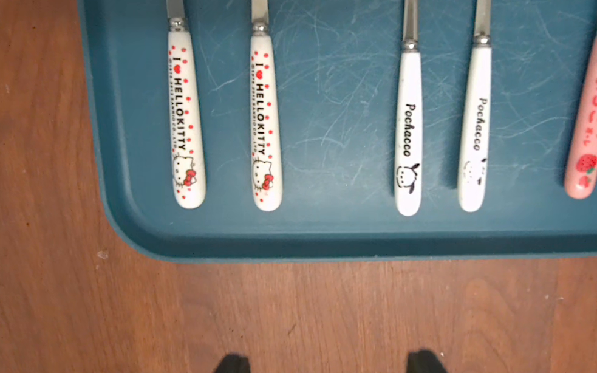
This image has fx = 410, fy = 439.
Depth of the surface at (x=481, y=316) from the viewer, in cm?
25.9 centimeters
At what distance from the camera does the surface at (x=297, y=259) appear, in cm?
22.6 centimeters
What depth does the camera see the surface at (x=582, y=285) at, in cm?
25.1 centimeters
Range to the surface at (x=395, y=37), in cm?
19.2 centimeters
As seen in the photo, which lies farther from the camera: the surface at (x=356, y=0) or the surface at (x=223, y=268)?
The surface at (x=223, y=268)
